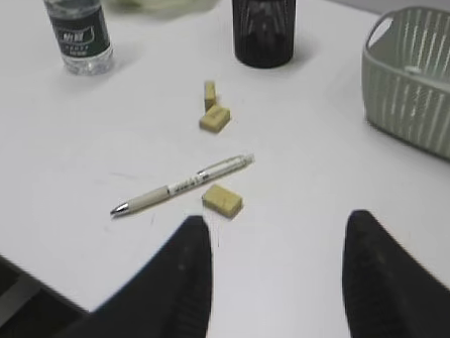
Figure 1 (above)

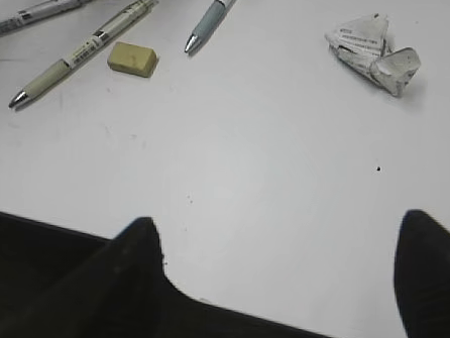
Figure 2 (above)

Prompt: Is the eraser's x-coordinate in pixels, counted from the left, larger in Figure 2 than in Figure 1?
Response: no

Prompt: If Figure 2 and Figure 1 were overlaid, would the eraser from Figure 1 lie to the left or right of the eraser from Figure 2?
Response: right

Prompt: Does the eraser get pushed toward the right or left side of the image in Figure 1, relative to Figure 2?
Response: right

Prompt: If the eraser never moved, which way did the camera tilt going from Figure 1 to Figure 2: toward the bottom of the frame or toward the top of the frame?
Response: toward the bottom of the frame

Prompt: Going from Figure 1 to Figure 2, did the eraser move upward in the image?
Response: yes

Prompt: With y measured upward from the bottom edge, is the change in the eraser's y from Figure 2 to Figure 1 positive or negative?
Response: negative

